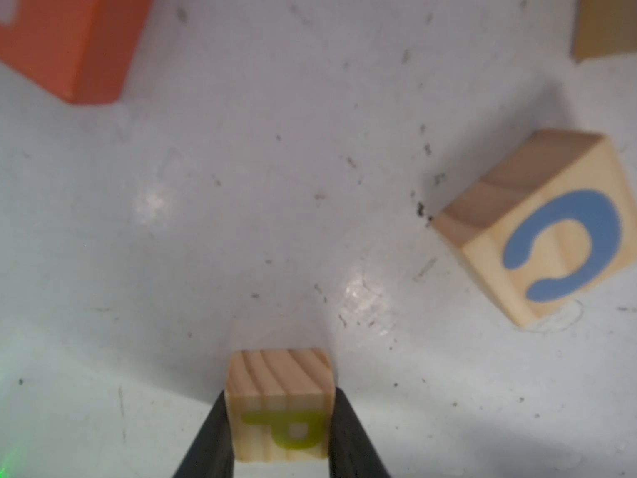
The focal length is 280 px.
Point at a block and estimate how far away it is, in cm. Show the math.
Location: (543, 228)
Edge pixels: (504, 160), (597, 283)
Apparent size = √((597 − 504)² + (283 − 160)²) = 154 px
Physical size ≈ 3.2 cm
Distance from the camera = focal length × physical size ÷ apparent size = 280 × 3.2 ÷ 154 = 5.8 cm
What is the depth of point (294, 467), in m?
0.115
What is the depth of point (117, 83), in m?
0.053
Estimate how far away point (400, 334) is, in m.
0.086
